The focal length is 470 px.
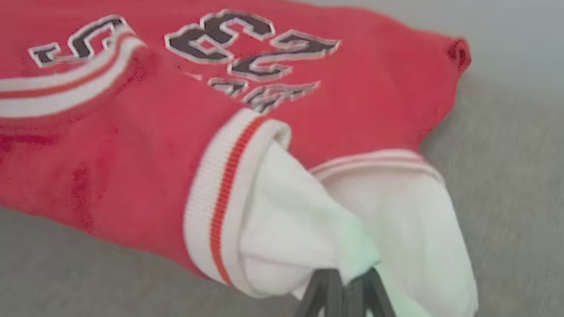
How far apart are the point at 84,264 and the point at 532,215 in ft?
0.756

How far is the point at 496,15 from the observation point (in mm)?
433

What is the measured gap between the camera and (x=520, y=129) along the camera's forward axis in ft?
0.907

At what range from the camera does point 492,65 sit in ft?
1.547

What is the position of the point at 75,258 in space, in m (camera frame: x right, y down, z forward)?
(-0.100, 0.050, 0.242)

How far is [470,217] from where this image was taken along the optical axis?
239mm

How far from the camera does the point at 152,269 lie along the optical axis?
0.233 meters

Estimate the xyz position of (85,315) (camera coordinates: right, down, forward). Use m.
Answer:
(-0.090, 0.073, 0.224)

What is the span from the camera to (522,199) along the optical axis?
24.5 centimetres

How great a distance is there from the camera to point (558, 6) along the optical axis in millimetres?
396

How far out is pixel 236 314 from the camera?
0.709ft

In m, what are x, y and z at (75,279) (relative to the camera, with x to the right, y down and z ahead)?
(-0.099, 0.058, 0.235)

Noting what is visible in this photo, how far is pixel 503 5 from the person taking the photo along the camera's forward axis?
0.423m
